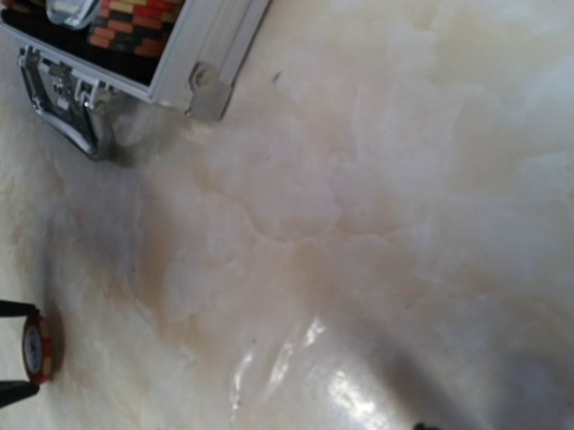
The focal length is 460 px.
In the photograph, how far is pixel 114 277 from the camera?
0.203m

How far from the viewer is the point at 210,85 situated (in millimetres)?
159

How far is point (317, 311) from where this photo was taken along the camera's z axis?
0.453 ft

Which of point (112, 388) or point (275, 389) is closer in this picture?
point (275, 389)

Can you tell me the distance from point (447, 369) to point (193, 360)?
0.313 feet

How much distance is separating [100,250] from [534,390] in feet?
0.616

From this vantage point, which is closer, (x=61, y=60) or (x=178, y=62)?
(x=178, y=62)

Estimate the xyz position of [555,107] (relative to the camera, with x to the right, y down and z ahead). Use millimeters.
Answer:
(68, -27, 103)

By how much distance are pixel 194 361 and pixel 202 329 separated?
0.044 feet

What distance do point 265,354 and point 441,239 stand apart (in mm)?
69

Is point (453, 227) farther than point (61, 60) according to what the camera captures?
No

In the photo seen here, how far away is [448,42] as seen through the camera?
0.121 metres

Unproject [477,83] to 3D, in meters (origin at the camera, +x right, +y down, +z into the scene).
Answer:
(0.053, -0.036, 0.115)

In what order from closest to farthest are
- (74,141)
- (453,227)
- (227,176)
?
(453,227) < (227,176) < (74,141)

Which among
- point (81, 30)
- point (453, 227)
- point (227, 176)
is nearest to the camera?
point (453, 227)

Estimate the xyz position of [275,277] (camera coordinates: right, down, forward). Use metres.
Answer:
(-0.002, 0.020, 0.149)

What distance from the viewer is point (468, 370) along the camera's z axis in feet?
0.360

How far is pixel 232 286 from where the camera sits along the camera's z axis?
15.9 cm

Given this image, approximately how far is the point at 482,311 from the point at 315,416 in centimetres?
6.1

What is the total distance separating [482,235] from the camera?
0.365ft

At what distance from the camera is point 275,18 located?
0.526 feet

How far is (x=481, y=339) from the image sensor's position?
0.109m

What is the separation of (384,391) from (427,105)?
0.082 meters
